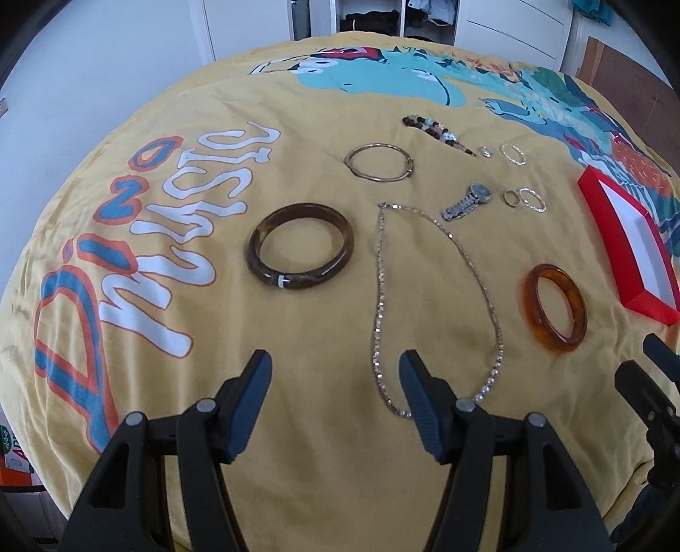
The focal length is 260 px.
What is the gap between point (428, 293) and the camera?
159mm

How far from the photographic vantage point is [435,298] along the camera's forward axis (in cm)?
15.7

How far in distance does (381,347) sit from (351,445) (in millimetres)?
57

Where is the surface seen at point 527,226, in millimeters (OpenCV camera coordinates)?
(183, -58, 196)

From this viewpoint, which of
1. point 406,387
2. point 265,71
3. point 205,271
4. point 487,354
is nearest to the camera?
point 406,387

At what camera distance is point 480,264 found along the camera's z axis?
173 mm

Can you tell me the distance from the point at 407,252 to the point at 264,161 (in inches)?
6.54

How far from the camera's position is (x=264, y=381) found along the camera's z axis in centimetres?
10.1

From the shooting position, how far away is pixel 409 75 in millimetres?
389

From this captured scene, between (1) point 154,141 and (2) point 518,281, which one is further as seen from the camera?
(1) point 154,141

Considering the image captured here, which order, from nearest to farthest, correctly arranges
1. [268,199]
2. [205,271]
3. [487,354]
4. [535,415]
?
[535,415] → [487,354] → [205,271] → [268,199]

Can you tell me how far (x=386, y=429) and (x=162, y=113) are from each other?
619mm

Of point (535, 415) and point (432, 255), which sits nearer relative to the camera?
point (535, 415)

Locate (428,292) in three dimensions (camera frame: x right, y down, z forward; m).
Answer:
(0.058, 0.004, 0.159)

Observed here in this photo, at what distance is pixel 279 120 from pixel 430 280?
26.9 centimetres

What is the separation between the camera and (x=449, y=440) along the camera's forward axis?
0.204ft

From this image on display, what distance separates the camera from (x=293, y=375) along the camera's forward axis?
0.438 feet

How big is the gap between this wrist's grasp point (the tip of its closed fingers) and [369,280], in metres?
0.055

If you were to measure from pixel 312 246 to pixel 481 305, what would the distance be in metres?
0.122

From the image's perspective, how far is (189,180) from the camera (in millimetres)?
219

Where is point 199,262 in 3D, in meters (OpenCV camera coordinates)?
(-0.097, -0.017, 0.166)

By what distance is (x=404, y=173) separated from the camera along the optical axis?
0.731ft

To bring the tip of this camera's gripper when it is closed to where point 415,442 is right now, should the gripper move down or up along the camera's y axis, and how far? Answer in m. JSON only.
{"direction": "down", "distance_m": 0.047}

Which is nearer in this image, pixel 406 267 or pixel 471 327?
pixel 471 327

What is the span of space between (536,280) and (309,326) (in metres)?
0.172

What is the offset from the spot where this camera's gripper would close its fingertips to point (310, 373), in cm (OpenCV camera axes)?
(-1.4, 1.2, 0.4)

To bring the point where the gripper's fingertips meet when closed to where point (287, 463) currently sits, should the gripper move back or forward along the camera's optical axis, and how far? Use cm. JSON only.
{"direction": "back", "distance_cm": 2.1}
